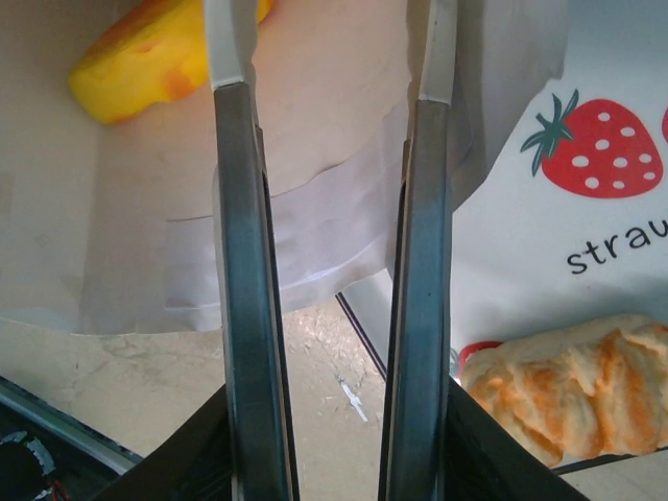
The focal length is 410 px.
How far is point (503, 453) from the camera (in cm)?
6.3
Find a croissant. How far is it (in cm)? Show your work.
Pixel: (580, 391)
Edges: (561, 330), (578, 457)
Size in pixels = sqrt((578 - 561)^2 + (457 - 330)^2) = 128 px
Actual size: about 6.1 cm
Distance = focal length * actual size / size in pixels = 410 * 6.1 / 128 = 19.5 cm
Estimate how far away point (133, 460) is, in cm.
38.1
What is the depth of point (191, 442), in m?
0.07
